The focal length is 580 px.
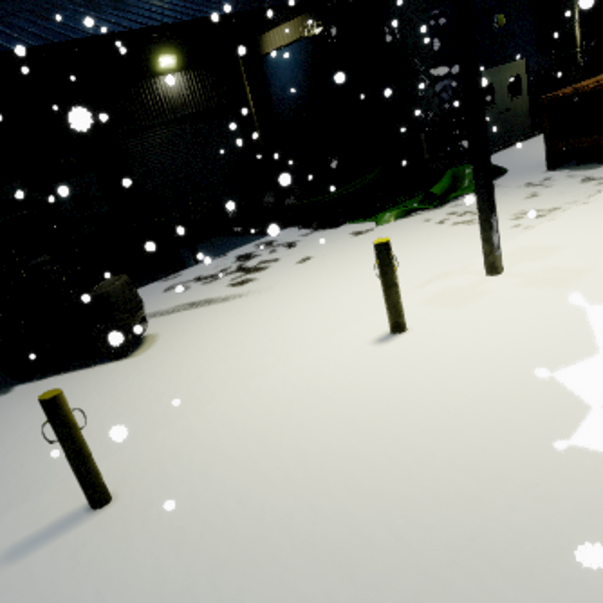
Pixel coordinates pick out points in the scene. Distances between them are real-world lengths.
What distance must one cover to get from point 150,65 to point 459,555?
2074cm

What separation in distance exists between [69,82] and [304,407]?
1721 cm

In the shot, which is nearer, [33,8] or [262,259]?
[262,259]

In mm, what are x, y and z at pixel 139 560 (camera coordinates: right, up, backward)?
(-1240, -1997, -4176)

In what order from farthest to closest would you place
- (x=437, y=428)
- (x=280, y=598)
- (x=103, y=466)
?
(x=103, y=466)
(x=437, y=428)
(x=280, y=598)

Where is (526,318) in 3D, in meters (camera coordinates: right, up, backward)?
(2.57, -0.24, -6.72)

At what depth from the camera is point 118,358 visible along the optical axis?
9.48 metres

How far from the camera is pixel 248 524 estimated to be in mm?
4276

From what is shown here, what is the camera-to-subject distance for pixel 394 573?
3480 millimetres

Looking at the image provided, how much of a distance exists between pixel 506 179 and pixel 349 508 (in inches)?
525

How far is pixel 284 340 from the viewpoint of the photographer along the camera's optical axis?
8457 millimetres

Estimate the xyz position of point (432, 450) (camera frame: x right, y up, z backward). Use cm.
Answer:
(107, -124, -465)

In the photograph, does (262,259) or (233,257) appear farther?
(233,257)

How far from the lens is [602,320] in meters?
0.31

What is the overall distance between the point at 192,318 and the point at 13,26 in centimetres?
934

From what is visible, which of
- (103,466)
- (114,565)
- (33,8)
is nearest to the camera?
(114,565)

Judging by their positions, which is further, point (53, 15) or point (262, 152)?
point (262, 152)

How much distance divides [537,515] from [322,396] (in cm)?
278

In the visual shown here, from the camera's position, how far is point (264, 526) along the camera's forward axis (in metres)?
4.21

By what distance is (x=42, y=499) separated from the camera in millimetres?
5427

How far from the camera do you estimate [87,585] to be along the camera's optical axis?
159 inches

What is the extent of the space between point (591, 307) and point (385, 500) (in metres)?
4.18

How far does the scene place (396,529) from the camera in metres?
3.84
